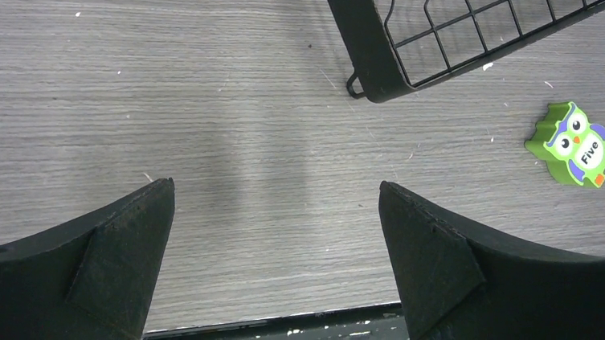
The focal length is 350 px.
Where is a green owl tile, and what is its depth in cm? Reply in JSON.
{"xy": [568, 142], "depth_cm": 28.6}
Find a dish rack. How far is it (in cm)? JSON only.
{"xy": [473, 6], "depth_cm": 28.9}
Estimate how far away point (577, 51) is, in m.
0.311
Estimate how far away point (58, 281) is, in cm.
7.2
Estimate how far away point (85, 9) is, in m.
0.229
